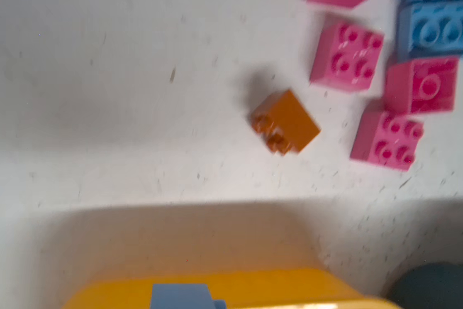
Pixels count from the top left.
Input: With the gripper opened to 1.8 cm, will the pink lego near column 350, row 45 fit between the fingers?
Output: no
